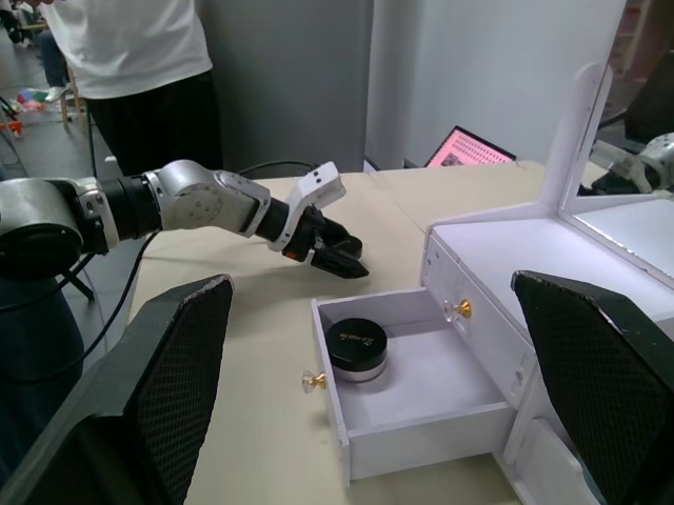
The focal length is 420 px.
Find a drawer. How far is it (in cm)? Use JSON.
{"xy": [405, 436], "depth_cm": 25.7}
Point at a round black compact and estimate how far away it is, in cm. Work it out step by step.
Location: (356, 341)
Endpoints: (356, 319), (356, 381)
Apparent size = 381 - 319 = 62 px
True size: about 5.3 cm
Depth = focal length * true size / apparent size = 420 * 5.3 / 62 = 35.9 cm
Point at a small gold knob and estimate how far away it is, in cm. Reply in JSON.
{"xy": [312, 381], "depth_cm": 30.9}
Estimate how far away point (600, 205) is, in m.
0.359
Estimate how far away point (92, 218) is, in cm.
34.5
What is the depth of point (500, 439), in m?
0.276
